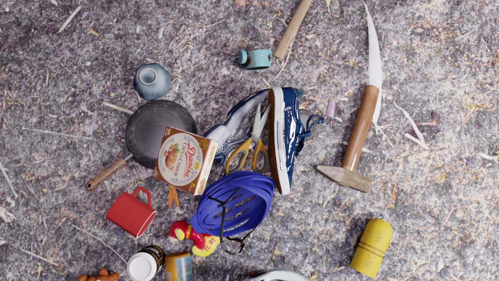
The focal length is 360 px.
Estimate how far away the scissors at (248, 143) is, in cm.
93.9
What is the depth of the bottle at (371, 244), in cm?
96.4
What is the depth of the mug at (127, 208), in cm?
95.4
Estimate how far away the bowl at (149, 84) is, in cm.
100.8
